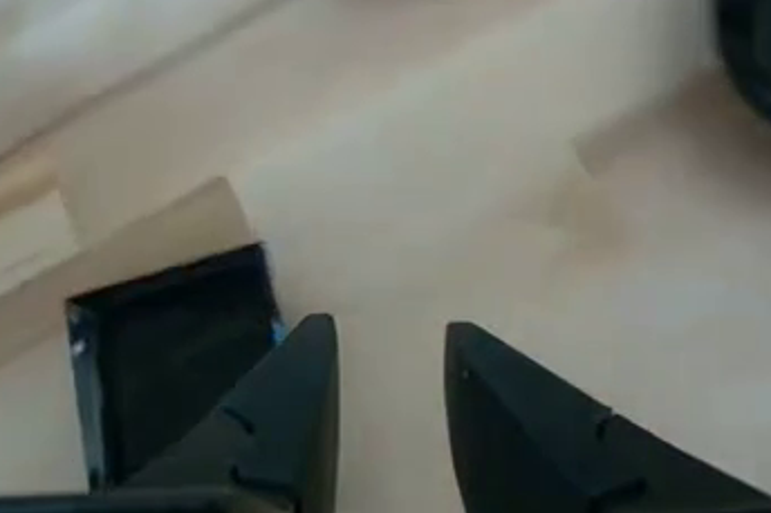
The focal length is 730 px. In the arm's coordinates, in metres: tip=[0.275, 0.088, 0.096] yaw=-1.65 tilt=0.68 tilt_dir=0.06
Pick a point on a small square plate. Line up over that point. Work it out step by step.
Small square plate: pixel (175, 352)
Going straight down, the gripper lands at: (407, 402)
Offset right in the image: about -0.064 m
Offset up in the image: about 0.014 m
Image right, in the arm's axes = (cos(yaw), sin(yaw)) = (cos(-1.65), sin(-1.65)) = (-0.079, -0.997)
Image up, in the arm's axes = (-sin(yaw), cos(yaw)) = (0.997, -0.079)
Move = offset right * image right + offset up * image up = -0.064 * (-0.079, -0.997) + 0.014 * (0.997, -0.079) = (0.019, 0.063) m
Target = tip + move = (0.275, 0.088) + (0.019, 0.063) = (0.294, 0.151) m
Distance to move = sqrt(0.019^2 + 0.063^2) = 0.066 m
Lined up already (within 0.02 m)? 0.066 >= 0.02, so no
